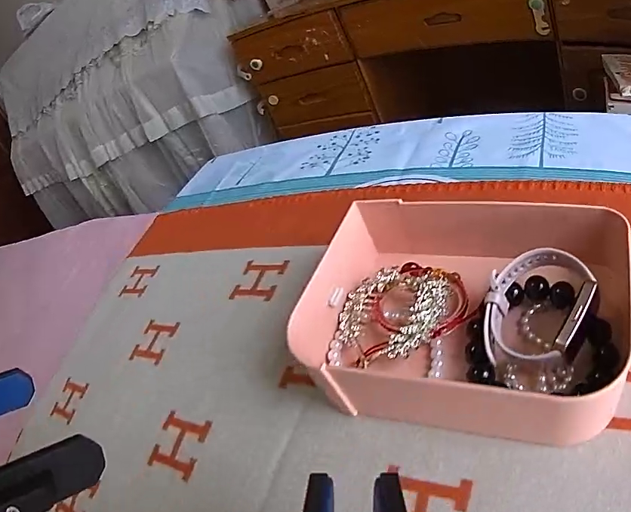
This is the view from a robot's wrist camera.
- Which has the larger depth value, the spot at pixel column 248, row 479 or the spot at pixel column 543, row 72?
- The spot at pixel column 543, row 72.
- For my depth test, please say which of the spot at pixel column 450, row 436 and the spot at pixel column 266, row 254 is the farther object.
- The spot at pixel column 266, row 254.
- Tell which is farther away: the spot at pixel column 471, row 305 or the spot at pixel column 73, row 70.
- The spot at pixel column 73, row 70.
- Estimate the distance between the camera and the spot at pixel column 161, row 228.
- 54.4 cm.
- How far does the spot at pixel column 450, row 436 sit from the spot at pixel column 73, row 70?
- 188.8 cm.
